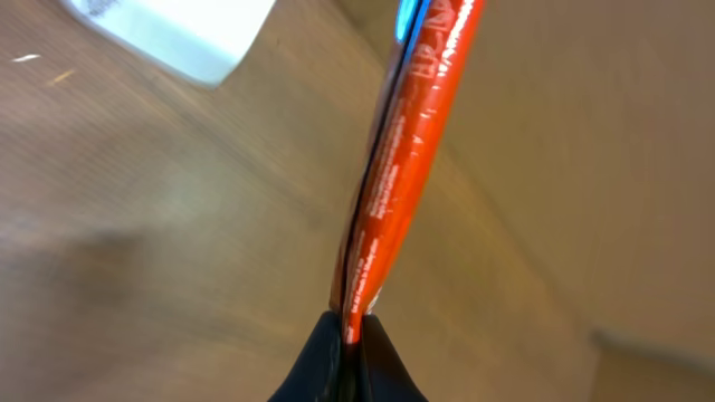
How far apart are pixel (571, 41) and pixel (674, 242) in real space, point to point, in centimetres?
23.5
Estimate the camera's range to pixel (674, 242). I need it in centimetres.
34.0
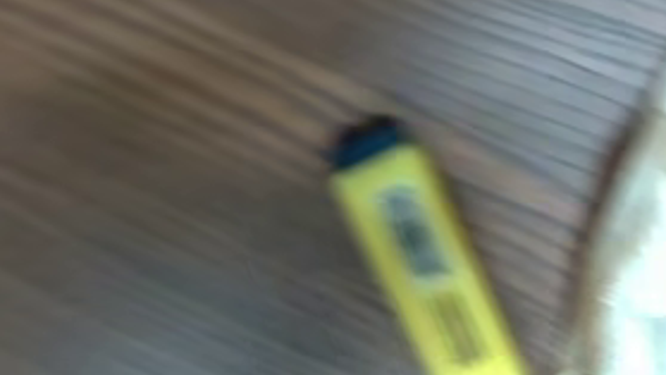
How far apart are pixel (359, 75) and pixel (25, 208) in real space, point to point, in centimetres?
10.4
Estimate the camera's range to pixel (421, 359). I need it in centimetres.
21.3
